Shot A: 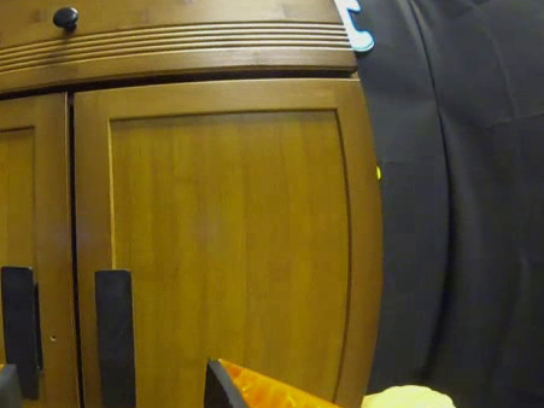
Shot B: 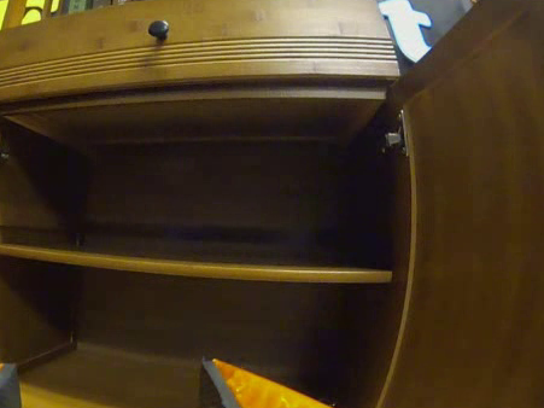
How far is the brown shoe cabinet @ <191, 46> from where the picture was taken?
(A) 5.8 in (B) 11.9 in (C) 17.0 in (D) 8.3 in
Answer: C
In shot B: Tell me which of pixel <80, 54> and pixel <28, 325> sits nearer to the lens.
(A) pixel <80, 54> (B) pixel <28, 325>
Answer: A
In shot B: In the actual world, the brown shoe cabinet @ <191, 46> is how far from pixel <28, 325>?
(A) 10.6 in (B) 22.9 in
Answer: B
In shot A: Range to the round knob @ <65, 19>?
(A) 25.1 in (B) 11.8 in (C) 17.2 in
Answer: B
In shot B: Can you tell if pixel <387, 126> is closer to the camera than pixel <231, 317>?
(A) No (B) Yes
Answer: B
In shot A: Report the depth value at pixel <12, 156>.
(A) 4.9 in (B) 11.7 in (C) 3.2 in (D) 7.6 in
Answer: B
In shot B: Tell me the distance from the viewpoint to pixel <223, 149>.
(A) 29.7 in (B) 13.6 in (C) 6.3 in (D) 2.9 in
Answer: A
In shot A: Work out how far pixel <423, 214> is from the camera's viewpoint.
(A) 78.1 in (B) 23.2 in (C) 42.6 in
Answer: C
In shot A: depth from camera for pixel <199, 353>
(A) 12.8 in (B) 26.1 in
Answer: A
